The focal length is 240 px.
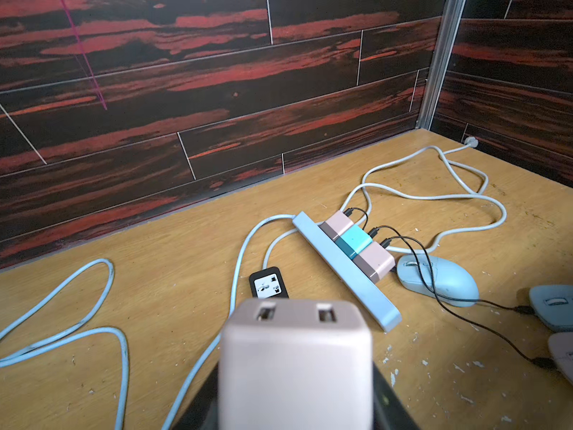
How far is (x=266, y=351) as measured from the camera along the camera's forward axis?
0.062 meters

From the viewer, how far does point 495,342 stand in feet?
0.963

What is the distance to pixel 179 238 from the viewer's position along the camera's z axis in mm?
486

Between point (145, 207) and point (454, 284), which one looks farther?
point (145, 207)

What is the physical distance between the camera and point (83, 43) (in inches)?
14.47

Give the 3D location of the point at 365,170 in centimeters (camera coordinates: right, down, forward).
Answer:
(20.0, -10.5, 60.7)

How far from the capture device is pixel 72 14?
0.348 metres

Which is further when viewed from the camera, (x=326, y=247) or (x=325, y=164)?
(x=325, y=164)

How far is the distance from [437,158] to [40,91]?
80.3 cm

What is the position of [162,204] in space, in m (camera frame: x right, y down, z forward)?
(-0.282, -0.021, 0.556)

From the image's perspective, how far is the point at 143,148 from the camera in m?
0.478

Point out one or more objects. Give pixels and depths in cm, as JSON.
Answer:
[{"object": "charger", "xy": [295, 357], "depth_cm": 6.2}]

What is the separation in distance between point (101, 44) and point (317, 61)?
40.1cm

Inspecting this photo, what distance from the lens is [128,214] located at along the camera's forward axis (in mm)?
532

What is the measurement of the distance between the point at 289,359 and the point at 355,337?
18mm

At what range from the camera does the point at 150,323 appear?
0.358 meters

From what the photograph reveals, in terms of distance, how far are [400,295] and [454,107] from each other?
618 mm

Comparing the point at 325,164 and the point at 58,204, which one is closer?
the point at 58,204
